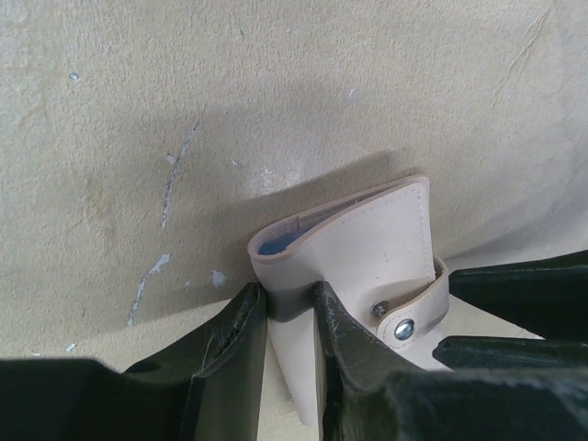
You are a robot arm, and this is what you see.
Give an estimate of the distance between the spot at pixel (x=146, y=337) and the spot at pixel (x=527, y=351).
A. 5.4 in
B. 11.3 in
A.
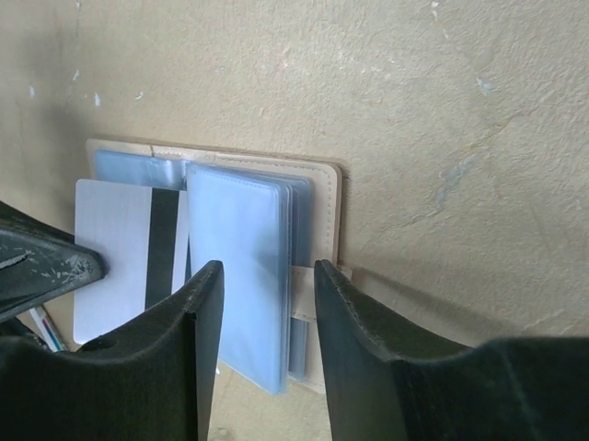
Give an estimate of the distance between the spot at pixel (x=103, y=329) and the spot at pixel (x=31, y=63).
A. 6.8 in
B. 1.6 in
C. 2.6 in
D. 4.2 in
A.
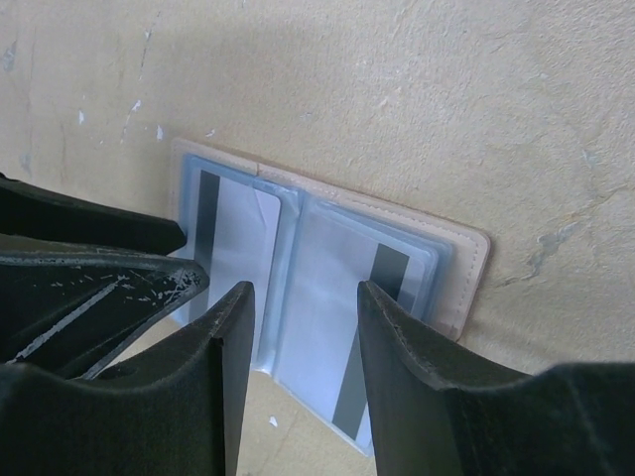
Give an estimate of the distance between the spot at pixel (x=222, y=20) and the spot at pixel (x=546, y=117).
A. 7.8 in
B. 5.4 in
B.
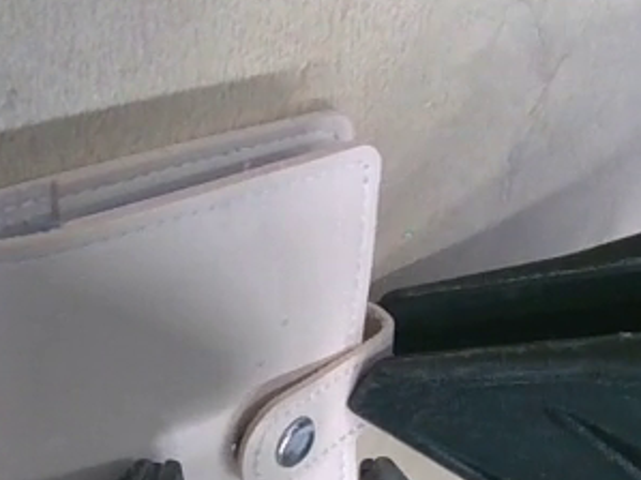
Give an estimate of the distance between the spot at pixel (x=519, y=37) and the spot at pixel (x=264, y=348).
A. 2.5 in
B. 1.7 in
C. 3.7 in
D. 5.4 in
C.
